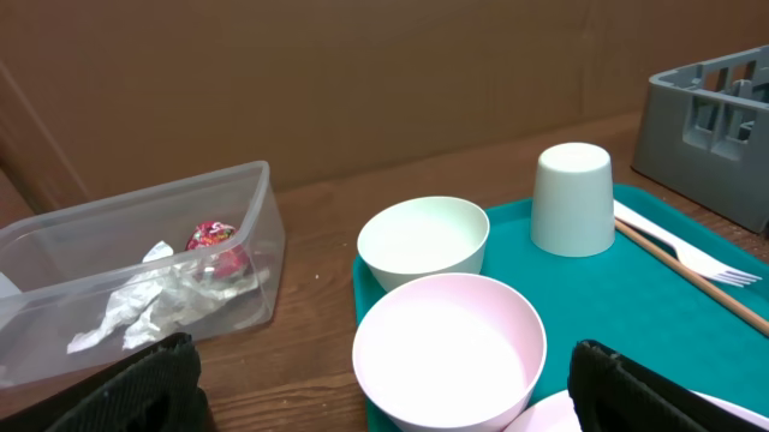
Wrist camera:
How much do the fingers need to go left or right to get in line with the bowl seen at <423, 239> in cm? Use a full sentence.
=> The left-right offset of the bowl seen at <423, 239> with respect to the end effector is 3.9 cm right.
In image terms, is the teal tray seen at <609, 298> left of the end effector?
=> no
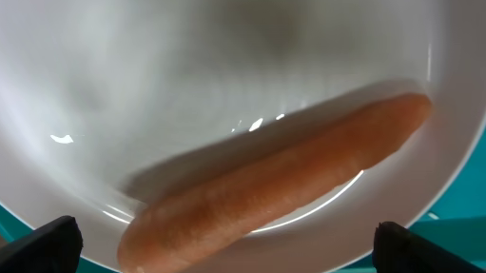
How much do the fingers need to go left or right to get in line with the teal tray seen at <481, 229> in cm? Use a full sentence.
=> The left-right offset of the teal tray with respect to the end effector is 10.7 cm right.
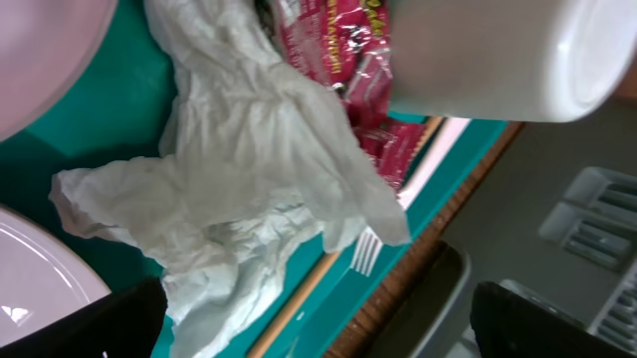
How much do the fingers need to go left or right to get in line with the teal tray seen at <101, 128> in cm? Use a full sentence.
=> The left-right offset of the teal tray with respect to the end effector is 7.9 cm left.
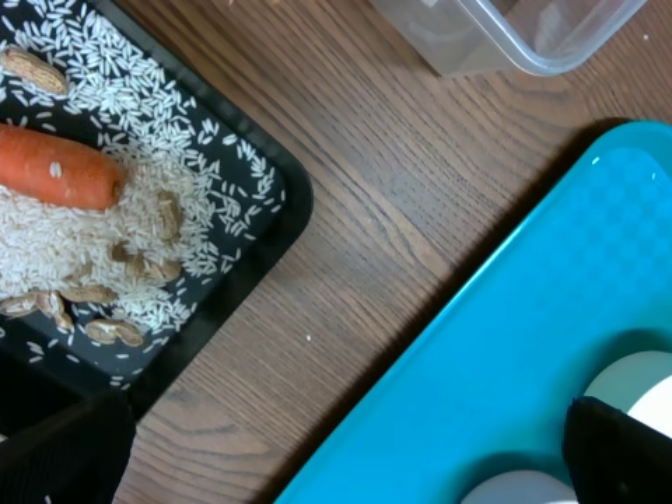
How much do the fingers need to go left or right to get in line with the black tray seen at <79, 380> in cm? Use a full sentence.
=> The left-right offset of the black tray with respect to the end effector is 14.9 cm left.
